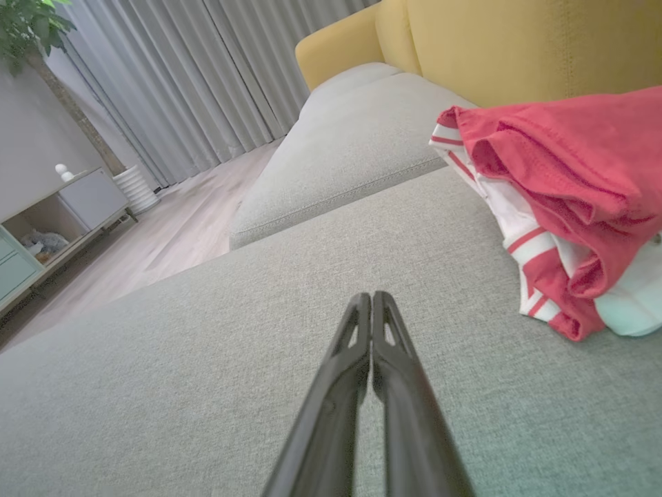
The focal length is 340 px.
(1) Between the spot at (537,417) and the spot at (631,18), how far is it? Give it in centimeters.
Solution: roughly 54.4 cm
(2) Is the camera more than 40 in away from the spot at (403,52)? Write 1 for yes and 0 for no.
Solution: 1
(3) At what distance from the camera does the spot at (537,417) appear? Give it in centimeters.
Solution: roughly 12.8 cm
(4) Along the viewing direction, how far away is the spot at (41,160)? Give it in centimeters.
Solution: roughly 275.4 cm
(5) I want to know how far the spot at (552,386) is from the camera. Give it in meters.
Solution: roughly 0.135 m
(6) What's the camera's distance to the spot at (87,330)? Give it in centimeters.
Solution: roughly 41.6 cm
